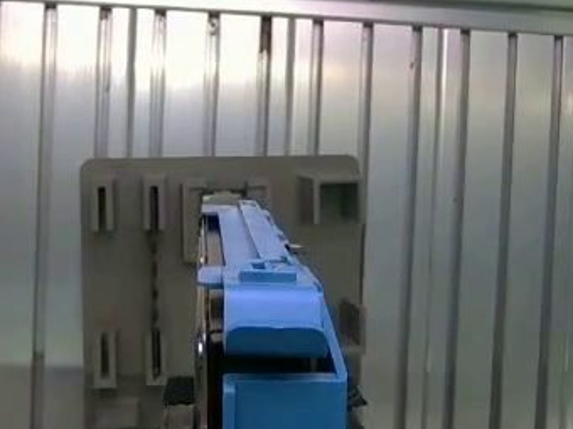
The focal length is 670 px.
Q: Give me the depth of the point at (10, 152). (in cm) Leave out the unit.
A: 46.4
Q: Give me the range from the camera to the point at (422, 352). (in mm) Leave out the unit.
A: 554
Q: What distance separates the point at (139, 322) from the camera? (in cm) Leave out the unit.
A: 48.9
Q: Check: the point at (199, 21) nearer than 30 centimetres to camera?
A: no
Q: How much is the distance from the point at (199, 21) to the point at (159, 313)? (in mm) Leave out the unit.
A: 219
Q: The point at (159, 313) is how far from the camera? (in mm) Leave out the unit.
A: 493
